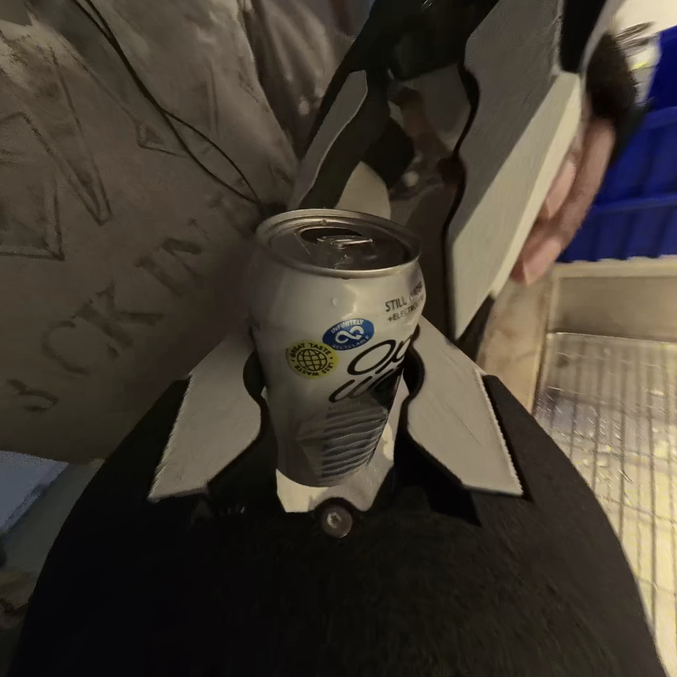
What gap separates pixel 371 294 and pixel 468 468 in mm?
48

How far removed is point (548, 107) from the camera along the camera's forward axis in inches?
2.60

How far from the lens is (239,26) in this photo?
0.182 m

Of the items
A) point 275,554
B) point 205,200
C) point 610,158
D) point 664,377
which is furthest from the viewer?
point 664,377

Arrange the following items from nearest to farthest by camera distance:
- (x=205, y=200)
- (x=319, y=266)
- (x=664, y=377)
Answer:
(x=319, y=266) < (x=205, y=200) < (x=664, y=377)

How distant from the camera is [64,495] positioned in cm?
28.0

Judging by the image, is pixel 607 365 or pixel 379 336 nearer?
pixel 379 336

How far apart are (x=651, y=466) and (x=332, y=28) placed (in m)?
0.639

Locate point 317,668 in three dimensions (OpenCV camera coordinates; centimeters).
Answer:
(-0.3, 4.3, 3.7)

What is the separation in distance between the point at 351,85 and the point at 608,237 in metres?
0.469

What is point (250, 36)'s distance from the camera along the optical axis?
193mm

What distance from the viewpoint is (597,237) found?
0.408 m

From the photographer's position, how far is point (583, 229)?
0.408 m

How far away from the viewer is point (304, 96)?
0.222 meters

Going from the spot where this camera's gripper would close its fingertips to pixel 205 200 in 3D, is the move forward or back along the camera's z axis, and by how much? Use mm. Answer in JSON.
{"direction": "forward", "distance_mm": 19}

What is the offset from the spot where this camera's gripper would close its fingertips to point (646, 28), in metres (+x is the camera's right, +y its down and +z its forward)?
(0.403, -0.392, 0.219)

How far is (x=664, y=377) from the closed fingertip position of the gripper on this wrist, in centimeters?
60.0

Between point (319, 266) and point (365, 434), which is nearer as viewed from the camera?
point (319, 266)

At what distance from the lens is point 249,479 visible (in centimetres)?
6.8

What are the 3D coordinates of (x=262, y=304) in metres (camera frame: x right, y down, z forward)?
(-0.022, -0.010, 0.083)

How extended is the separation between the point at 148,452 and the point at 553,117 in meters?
0.123

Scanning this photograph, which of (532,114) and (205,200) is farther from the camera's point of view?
(205,200)

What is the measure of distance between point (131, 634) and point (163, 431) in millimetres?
41

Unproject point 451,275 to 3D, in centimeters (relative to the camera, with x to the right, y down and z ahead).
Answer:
(2.9, -1.6, 7.3)

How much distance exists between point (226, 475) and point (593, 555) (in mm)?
72

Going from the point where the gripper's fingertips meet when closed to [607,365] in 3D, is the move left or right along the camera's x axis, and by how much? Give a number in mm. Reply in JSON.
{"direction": "right", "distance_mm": 464}

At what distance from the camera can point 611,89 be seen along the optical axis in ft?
0.298
